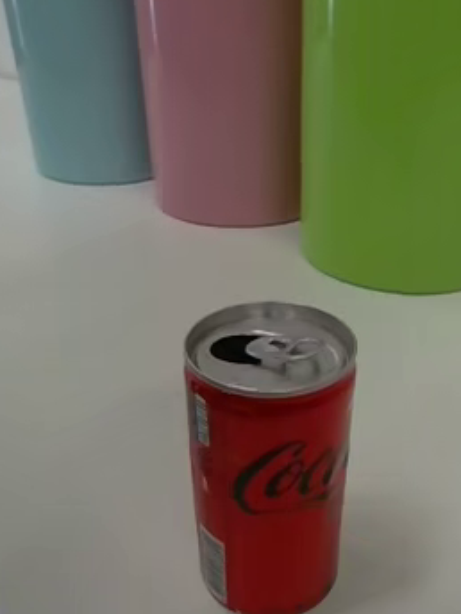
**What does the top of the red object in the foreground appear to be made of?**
It appears to be made of metal.

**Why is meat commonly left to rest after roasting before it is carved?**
Resting allows the meat to retain more of its juices when it is carved.

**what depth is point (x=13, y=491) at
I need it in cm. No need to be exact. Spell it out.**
thirty centimetres

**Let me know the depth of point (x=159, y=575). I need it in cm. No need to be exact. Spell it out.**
twenty-six centimetres

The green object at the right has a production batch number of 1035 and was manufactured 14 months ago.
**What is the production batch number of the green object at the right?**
The production batch number of the green object is 1035.

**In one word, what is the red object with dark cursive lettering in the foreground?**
Can

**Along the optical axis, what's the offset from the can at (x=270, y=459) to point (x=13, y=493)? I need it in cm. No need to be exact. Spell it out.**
ten centimetres

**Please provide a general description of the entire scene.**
An opened red Coca-Cola can stands on a plain, pale surface in the foreground. Behind it are three smooth, rounded objects coloured pale blue, pink and green, arranged in a diagonal row.

